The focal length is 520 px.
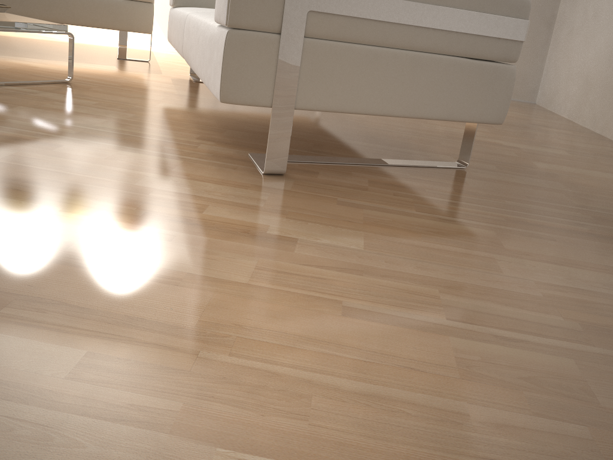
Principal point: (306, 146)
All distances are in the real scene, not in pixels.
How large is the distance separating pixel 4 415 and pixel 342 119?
1932 millimetres

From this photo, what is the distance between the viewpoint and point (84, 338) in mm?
661

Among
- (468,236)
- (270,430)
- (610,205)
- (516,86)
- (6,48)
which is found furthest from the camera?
(516,86)

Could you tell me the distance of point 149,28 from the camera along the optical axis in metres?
3.21

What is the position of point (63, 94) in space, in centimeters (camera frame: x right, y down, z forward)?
(-95, -20, 206)

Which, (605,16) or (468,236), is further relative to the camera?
(605,16)

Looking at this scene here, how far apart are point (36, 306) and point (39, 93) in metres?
1.52

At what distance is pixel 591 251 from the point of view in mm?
1199

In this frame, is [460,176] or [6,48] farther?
[6,48]

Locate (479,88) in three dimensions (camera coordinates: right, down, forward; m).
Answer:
(0.51, -0.17, 1.55)

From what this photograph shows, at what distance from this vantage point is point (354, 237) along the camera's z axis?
3.57ft

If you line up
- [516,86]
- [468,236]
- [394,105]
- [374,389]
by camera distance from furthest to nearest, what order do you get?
[516,86]
[394,105]
[468,236]
[374,389]

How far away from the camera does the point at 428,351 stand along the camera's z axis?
735 mm

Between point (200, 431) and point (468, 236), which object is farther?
point (468, 236)

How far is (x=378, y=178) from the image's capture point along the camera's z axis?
60.4 inches

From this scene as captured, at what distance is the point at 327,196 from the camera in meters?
1.32

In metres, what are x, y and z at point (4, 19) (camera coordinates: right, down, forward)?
(-1.20, -0.50, 2.09)

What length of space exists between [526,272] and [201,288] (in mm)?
639

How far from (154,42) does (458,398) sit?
13.8 ft

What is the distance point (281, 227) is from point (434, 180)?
678mm

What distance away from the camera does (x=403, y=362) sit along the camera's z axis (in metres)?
0.70

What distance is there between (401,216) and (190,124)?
0.92 m

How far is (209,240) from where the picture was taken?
983 millimetres
